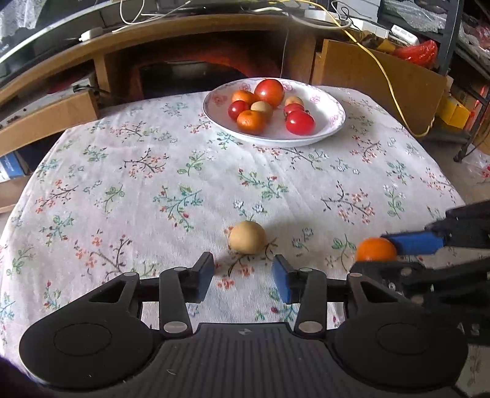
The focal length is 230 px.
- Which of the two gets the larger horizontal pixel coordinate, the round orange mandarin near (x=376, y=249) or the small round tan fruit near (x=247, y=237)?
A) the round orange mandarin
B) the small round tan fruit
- A) the round orange mandarin
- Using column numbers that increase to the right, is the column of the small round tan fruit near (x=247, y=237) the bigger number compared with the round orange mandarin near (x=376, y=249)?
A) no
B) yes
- A) no
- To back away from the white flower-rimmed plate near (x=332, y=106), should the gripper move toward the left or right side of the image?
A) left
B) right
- A) left
